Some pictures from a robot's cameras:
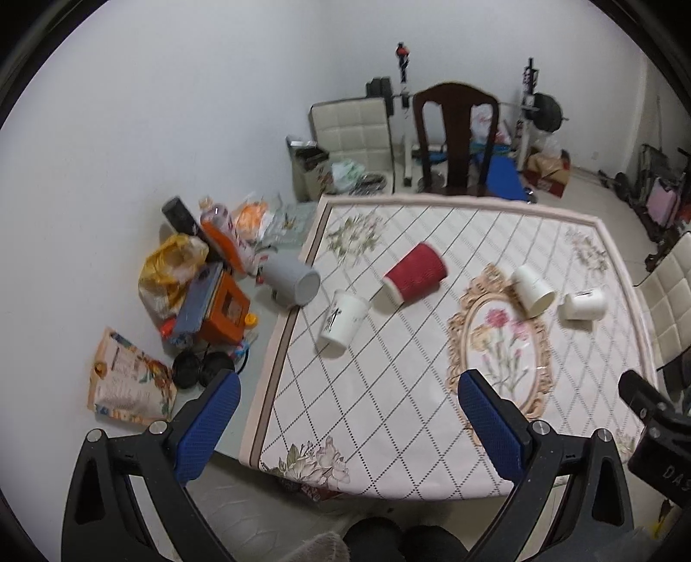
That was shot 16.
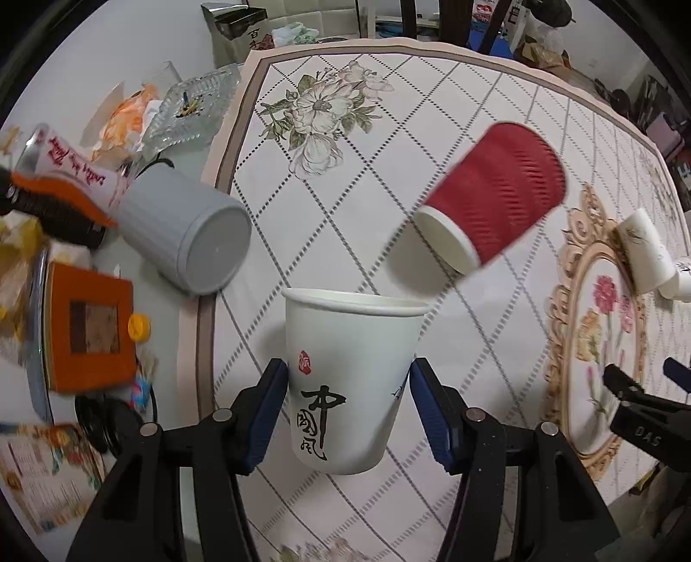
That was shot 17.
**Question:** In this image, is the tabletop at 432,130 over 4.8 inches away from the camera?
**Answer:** Yes

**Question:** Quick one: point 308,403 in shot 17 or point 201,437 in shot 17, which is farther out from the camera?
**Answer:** point 308,403 in shot 17

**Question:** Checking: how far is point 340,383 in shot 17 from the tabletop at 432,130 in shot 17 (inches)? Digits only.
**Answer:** 10.1

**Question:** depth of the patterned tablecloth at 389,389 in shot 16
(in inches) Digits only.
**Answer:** 17.0

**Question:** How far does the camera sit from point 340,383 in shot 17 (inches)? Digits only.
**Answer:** 3.9

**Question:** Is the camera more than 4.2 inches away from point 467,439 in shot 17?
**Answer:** No

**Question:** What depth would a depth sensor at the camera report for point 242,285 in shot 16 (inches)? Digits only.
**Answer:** 25.1

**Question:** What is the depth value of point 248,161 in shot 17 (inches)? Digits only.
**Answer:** 9.3

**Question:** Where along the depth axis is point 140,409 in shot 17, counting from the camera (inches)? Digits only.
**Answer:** 8.2

